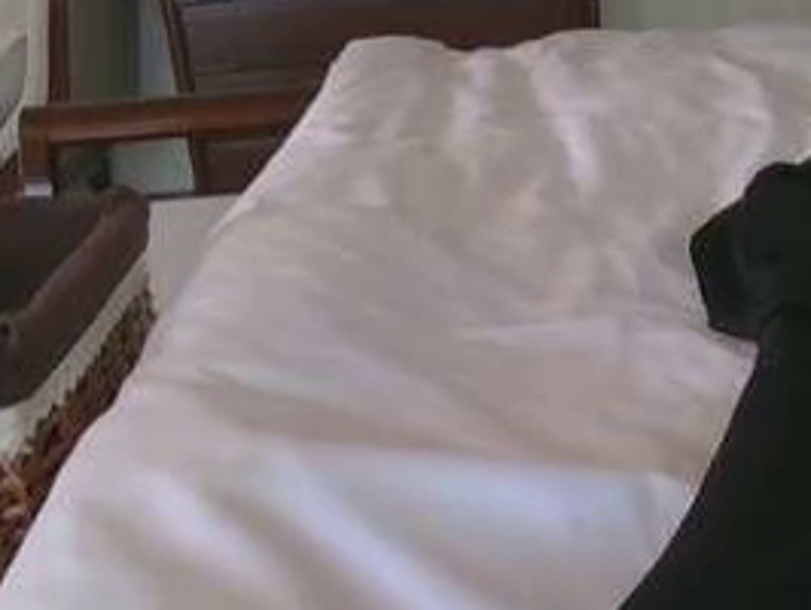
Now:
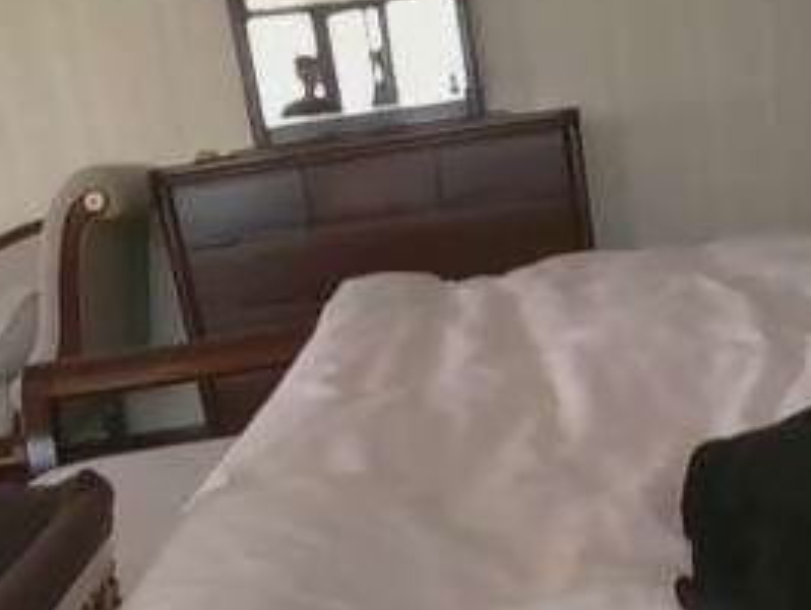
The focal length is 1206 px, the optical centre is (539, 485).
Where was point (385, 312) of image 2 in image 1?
[395, 72]
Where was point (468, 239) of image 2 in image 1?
[469, 12]
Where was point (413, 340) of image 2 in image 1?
[424, 98]
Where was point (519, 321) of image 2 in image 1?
[530, 88]
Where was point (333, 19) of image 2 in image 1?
out of view
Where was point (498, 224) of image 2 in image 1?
out of view
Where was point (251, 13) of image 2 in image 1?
out of view
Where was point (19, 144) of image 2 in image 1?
out of view
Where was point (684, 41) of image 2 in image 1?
out of view
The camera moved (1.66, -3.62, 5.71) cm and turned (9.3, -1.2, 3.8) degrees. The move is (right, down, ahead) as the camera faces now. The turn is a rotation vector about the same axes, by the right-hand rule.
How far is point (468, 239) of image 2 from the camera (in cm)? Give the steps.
Same point in image 1: (469, 12)
Lens distortion: small
Corrected for the turn = (469, 12) rotated by (-9.3, 1.2, -3.8) degrees = (474, 231)
Parallax in y = 231 - 239 = -8 px, too small to triangulate
Estimated depth ~ 318.8 cm
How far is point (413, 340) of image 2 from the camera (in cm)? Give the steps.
Same point in image 1: (424, 98)
Lens distortion: small
Corrected for the turn = (424, 98) rotated by (-9.3, 1.2, -3.8) degrees = (435, 313)
Parallax in y = 313 - 340 = -27 px
Pixels from centre = 313 - 485 = -172 px
Depth = (focal length * move down - pixels from centre * move ahead) / parallax = (1206 * (-3.62) - (-172) * 5.71) / (-27) = (-4365.72 - (-982.12)) / (-27) = -3383.6 / (-27) = 125.3 cm
